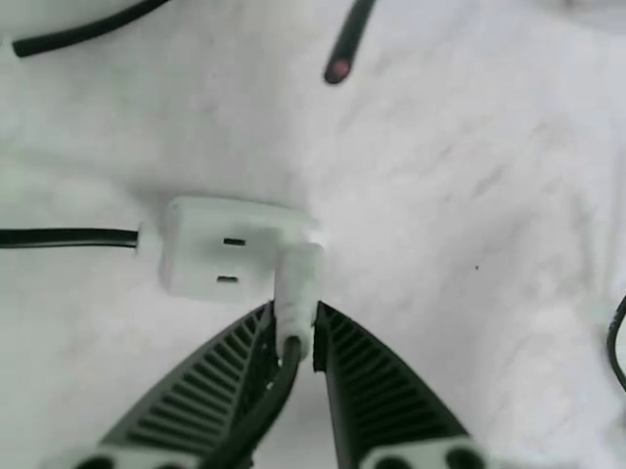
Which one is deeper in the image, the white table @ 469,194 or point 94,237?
white table @ 469,194
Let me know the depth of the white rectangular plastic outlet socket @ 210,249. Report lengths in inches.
6.2
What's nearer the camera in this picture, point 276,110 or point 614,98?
point 276,110
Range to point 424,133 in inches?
6.4
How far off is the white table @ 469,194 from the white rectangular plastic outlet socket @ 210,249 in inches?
4.0
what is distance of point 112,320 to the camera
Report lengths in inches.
6.3
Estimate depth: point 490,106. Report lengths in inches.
6.6
